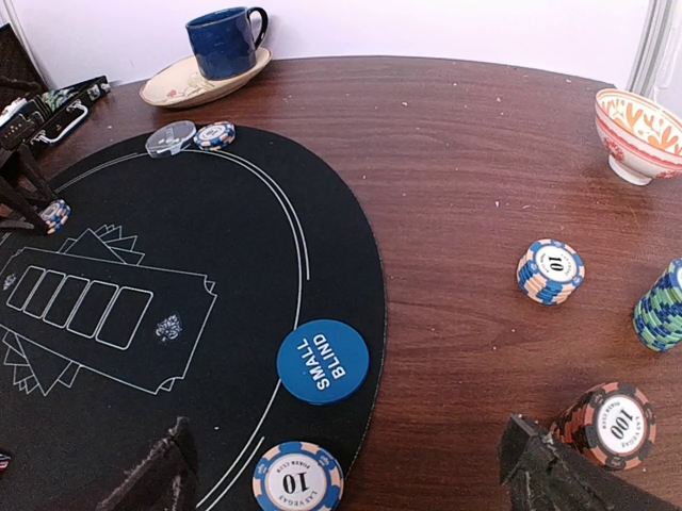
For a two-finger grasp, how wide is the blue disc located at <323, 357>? 0.049 m, roughly.
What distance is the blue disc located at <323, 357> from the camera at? About 0.184 m.
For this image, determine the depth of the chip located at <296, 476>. Approximately 0.139 m.
